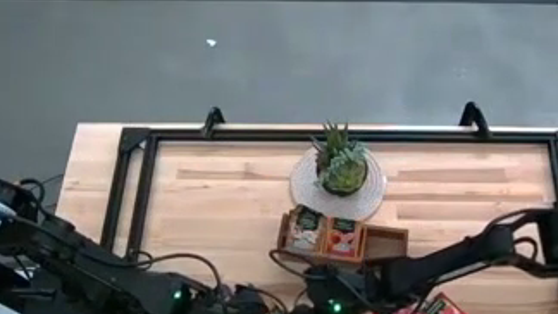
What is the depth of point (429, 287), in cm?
82.8
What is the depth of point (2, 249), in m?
0.667
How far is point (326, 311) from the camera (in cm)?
93.0
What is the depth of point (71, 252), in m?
0.695
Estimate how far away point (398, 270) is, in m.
0.837
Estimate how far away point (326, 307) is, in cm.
93.1
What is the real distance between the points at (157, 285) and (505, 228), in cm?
49.2
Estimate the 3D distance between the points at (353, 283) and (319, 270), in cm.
6.0
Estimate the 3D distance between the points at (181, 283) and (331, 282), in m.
0.223
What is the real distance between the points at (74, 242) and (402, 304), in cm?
46.4
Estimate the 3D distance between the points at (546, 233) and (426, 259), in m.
0.173
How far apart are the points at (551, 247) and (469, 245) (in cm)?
10.7
